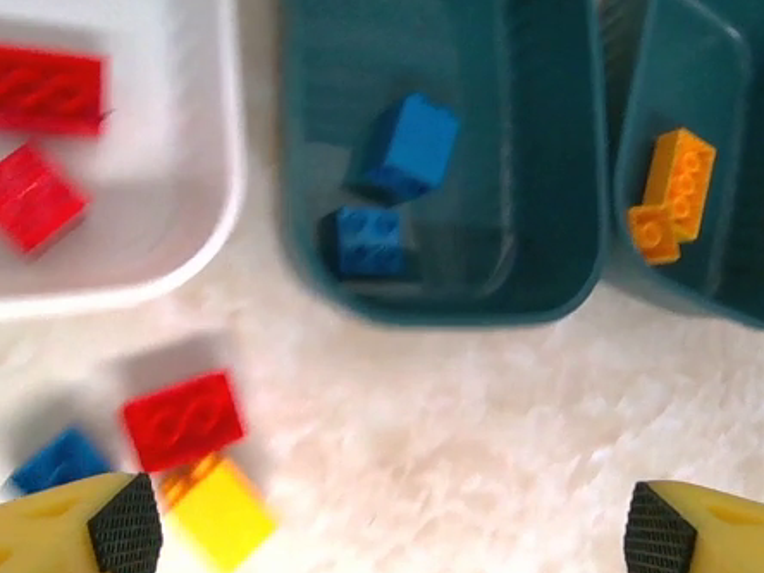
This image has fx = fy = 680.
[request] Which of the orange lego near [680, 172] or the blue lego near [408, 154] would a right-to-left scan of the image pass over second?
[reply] the blue lego
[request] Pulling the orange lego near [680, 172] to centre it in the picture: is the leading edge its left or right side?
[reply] left
